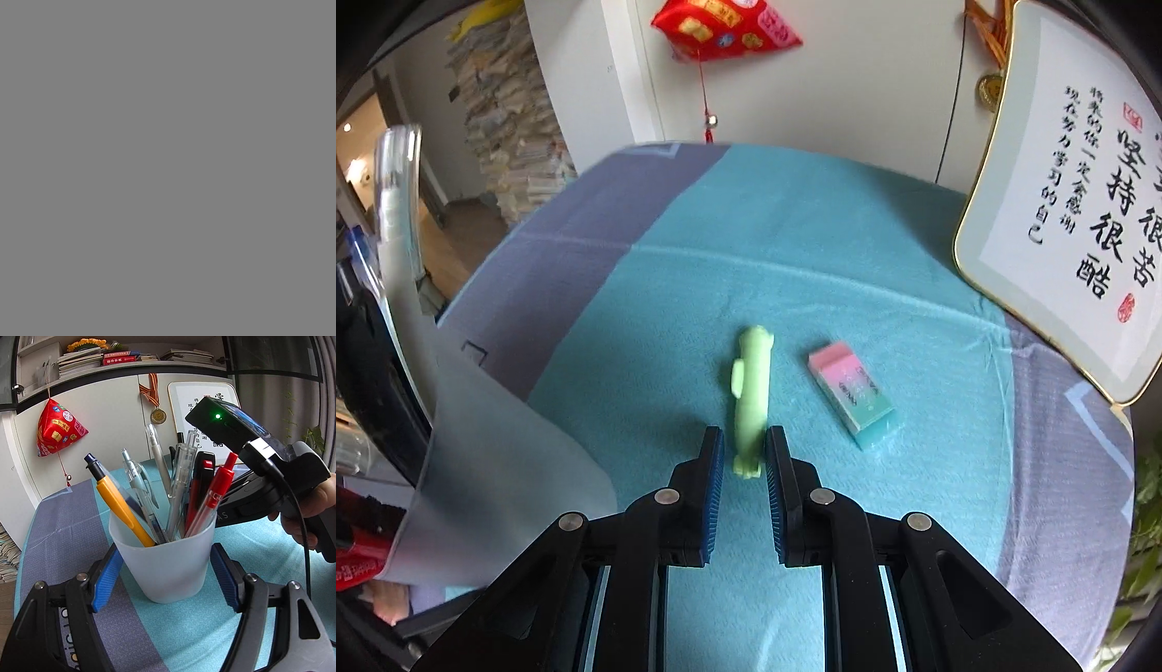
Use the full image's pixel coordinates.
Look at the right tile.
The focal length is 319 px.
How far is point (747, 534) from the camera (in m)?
0.107
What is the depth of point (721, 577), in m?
0.099
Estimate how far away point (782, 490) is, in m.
0.079
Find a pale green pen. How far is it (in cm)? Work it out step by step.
Position in the image: (752, 383)
Edges: (734, 401), (768, 403)
Size in the image = sqrt((768 - 734)^2 + (403 - 401)^2) = 34 px
Actual size: about 1.4 cm
Depth = focal length * actual size / size in the image = 319 * 1.4 / 34 = 13.1 cm
